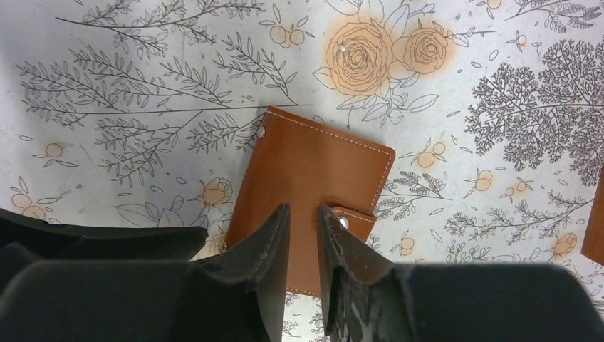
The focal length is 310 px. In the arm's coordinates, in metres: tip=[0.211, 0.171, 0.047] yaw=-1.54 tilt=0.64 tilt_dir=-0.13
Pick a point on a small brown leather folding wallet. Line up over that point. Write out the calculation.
Small brown leather folding wallet: pixel (315, 167)
Going straight down, the gripper lands at: (297, 191)
Offset right in the image ≈ 0.010 m
Offset up in the image ≈ 0.015 m
Image right, in the arm's axes = (cos(yaw), sin(yaw)) = (cos(-1.54), sin(-1.54)) = (0.031, -1.000)
Image up, in the arm's axes = (-sin(yaw), cos(yaw)) = (1.000, 0.031)
Move = offset right * image right + offset up * image up = 0.010 * (0.031, -1.000) + 0.015 * (1.000, 0.031) = (0.015, -0.010) m
Goal = tip + move = (0.211, 0.171) + (0.015, -0.010) = (0.226, 0.161) m
Distance to move = sqrt(0.015^2 + (-0.010)^2) = 0.018 m
Lined up before the move (within 0.02 m)? 0.018 < 0.02, so yes
